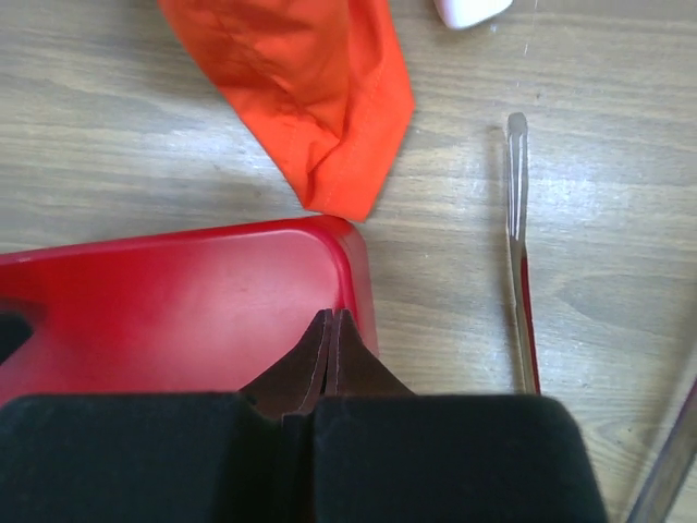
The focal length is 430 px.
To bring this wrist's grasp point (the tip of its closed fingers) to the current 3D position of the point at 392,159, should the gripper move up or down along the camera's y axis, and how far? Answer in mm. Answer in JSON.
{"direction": "up", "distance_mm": 69}

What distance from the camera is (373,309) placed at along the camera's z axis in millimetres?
216

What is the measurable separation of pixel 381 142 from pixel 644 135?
12.3 cm

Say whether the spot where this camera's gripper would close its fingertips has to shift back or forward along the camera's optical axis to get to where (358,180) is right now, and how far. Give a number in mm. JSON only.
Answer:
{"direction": "forward", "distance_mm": 59}

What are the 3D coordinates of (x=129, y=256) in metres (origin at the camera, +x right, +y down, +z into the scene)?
(-0.088, -0.003, 0.168)

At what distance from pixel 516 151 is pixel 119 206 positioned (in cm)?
21.3

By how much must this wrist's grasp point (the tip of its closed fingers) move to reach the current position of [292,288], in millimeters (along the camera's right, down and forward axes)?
(-16, -11, 10)

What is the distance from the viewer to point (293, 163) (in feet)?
0.684

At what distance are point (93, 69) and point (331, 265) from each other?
18.3cm

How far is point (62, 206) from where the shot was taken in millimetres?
241

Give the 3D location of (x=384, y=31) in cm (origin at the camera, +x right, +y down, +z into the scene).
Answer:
(1.5, -10.5, 19.2)

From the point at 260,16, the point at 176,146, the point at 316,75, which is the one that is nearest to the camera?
the point at 260,16

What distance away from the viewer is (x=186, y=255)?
16.4cm

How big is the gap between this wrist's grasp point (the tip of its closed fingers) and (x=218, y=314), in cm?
4.8

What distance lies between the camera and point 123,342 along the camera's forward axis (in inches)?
6.77

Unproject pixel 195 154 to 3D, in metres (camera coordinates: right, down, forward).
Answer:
(-0.083, -0.058, 0.227)

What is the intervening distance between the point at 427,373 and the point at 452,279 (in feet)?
0.170

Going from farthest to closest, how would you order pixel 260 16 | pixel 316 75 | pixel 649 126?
1. pixel 649 126
2. pixel 316 75
3. pixel 260 16

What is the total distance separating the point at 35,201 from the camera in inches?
9.55

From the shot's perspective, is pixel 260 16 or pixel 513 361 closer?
pixel 260 16

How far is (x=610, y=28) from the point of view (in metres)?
0.193

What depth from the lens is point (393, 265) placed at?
221 millimetres

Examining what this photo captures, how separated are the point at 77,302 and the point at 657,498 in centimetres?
29.0

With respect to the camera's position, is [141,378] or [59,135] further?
[59,135]

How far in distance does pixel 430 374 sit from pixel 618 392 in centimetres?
9.4

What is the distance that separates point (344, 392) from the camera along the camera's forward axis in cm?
7.8
